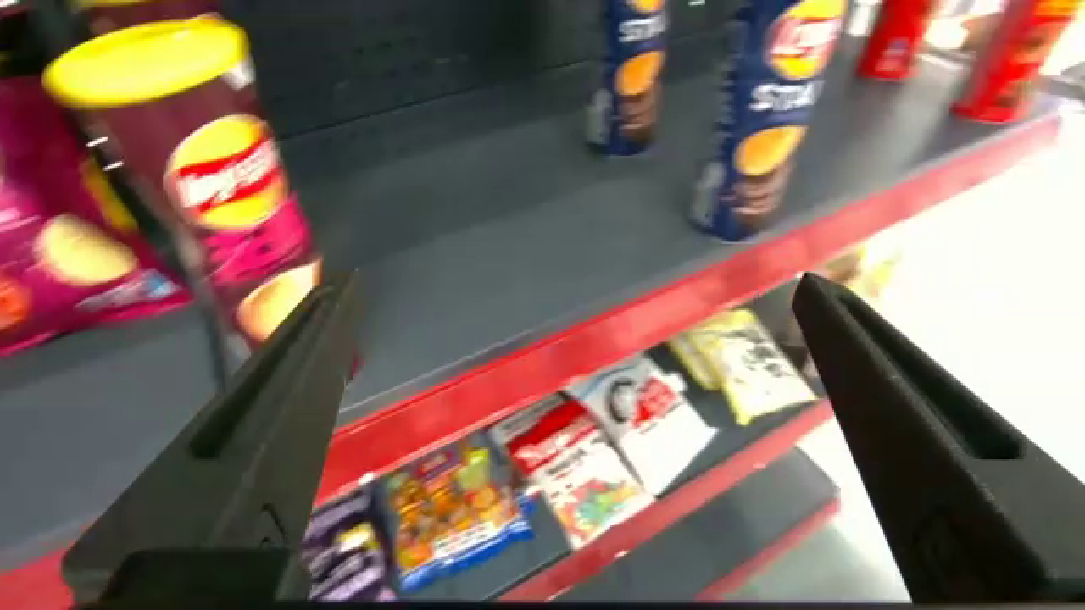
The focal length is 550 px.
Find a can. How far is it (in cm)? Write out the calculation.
Location: (623, 110)
Edges: (603, 73), (659, 80)
Span in the image = sqrt((659 - 603)^2 + (80 - 73)^2) = 56 px
Physical span: about 5.1 cm
Distance from the camera = focal length * physical span / span in the image = 550 * 5.1 / 56 = 50.1 cm
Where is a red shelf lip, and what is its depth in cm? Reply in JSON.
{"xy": [419, 424], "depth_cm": 34.3}
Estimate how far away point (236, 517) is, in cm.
7.0
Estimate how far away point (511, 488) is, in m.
0.705
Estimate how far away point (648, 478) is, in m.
0.733
